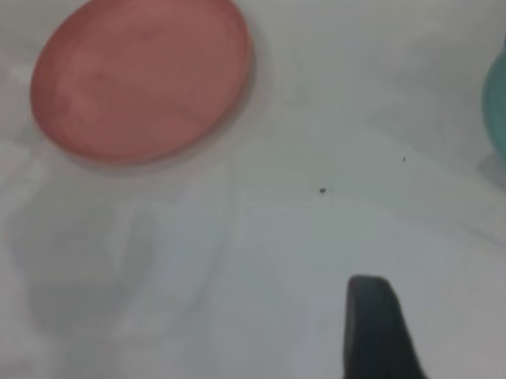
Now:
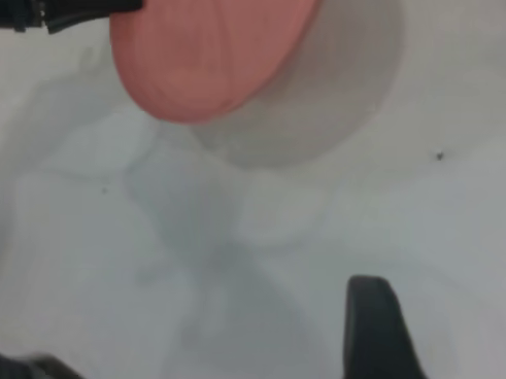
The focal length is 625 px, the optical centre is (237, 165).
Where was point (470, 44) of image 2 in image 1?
[359, 112]
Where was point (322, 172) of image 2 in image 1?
[219, 191]
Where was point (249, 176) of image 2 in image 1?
[152, 183]
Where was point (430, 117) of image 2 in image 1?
[318, 163]
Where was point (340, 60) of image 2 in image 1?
[251, 100]
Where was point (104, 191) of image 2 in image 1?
[1, 171]
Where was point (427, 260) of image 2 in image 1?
[297, 278]
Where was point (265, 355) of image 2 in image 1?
[139, 344]
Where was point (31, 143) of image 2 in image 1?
out of view
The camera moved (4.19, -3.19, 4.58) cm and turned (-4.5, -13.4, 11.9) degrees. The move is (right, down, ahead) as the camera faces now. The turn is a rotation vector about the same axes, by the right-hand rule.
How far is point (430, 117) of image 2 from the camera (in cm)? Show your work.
In image 1: (318, 163)
Lens distortion: small
Without the rotation = (318, 163) rotated by (4.5, 13.4, -11.9) degrees = (466, 79)
Parallax in y = 79 − 117 = -38 px
Pixels from centre = 79 − 165 = -86 px
Depth = (focal length × move down − pixels from centre × move ahead) ÷ parallax = (625 × (-3.19) − (-86) × 4.58) ÷ (-38) = (-1993.75 − (-393.88)) ÷ (-38) = -1599.87 ÷ (-38) = 42.1 cm
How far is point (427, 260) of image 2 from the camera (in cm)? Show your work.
In image 1: (297, 278)
Lens distortion: small
Without the rotation = (297, 278) rotated by (4.5, 13.4, -11.9) degrees = (467, 202)
Parallax in y = 202 − 260 = -58 px
Pixels from centre = 202 − 165 = 37 px
Depth = (focal length × move down − pixels from centre × move ahead) ÷ parallax = (625 × (-3.19) − 37 × 4.58) ÷ (-58) = (-1993.75 − 169.46) ÷ (-58) = -2163.21 ÷ (-58) = 37.3 cm
